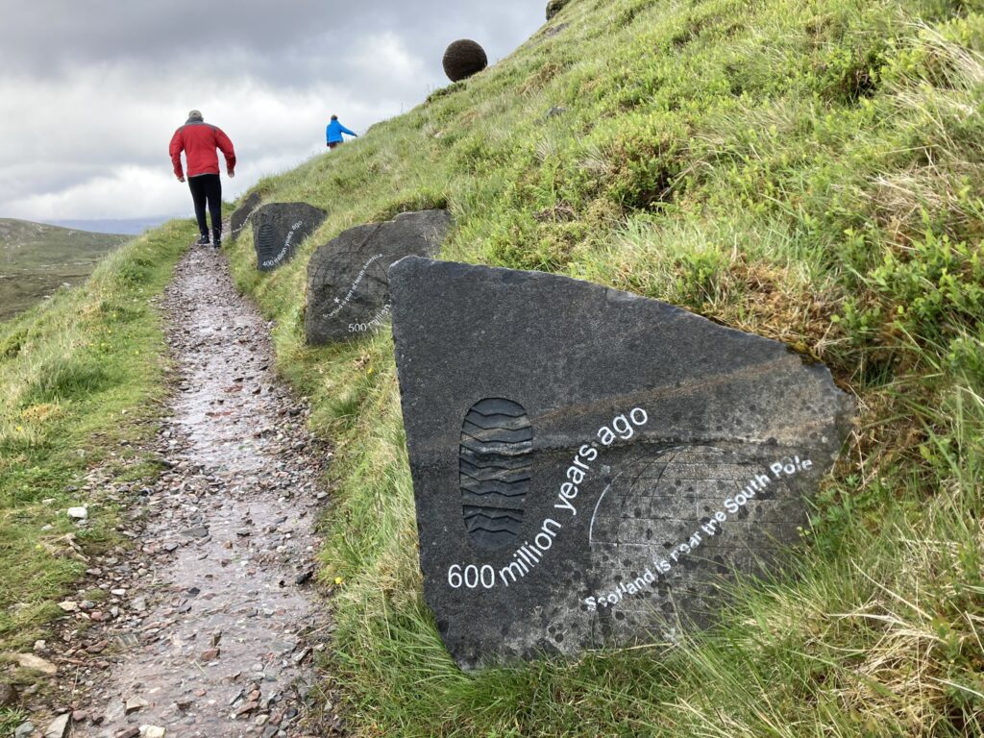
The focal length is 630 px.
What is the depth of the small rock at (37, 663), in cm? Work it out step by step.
Endpoints: (16, 657), (57, 670)
Actual size ≈ 29.1 cm
Size in the image = sqrt((57 - 16)^2 + (670 - 657)^2) = 43 px
Depth = focal length * actual size / size in the image = 630 * 29.1 / 43 = 426.3 cm
